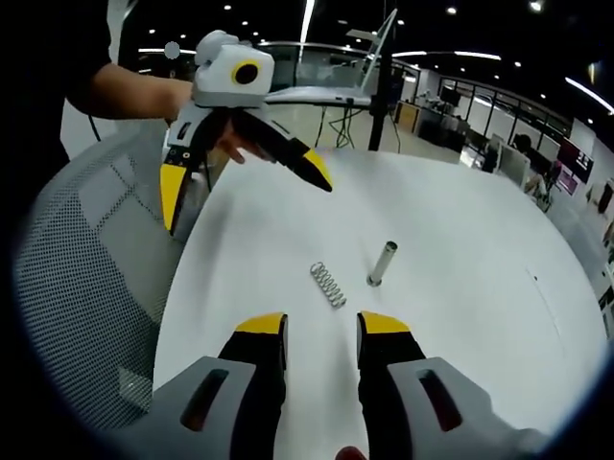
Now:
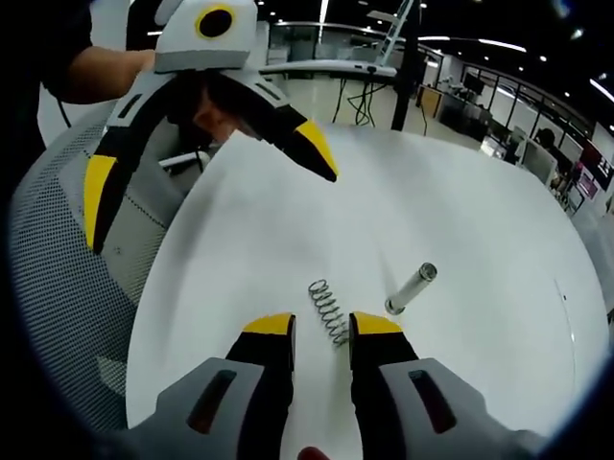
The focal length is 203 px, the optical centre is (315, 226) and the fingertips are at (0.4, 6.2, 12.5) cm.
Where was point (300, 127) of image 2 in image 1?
[306, 154]
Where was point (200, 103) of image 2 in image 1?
[224, 131]
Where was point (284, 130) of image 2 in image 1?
[294, 156]
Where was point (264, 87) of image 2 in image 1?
[277, 123]
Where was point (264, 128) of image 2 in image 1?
[278, 154]
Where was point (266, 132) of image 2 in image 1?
[280, 157]
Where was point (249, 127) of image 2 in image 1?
[266, 153]
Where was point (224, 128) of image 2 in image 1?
[240, 152]
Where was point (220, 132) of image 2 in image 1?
[235, 155]
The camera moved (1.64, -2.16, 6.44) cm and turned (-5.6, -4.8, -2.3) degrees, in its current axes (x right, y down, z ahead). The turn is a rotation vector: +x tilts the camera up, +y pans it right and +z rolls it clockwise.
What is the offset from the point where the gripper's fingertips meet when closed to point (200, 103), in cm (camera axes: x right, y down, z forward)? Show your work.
Match in image 1: (224, 131)
Lens distortion: too large to triangulate
Depth by eye: about 13.5 cm
Right of the camera: about -10.4 cm
Down from the camera: about -11.1 cm
From the fingertips = (right, down, depth) - fingertips = (-10.4, -11.1, 13.5) - (0.4, 6.2, 12.5) = (-10.8, -17.3, 1.0) cm
Between the fingers? no
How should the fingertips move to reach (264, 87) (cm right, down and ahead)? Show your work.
Match in image 1: (277, 123)
Lens distortion: too large to triangulate
Depth by eye: about 13.0 cm
Right of the camera: about -4.1 cm
Down from the camera: about -11.0 cm
From the fingertips = (right, down, depth) - fingertips = (-4.1, -11.0, 13.0) - (0.4, 6.2, 12.5) = (-4.5, -17.2, 0.5) cm
Between the fingers? no
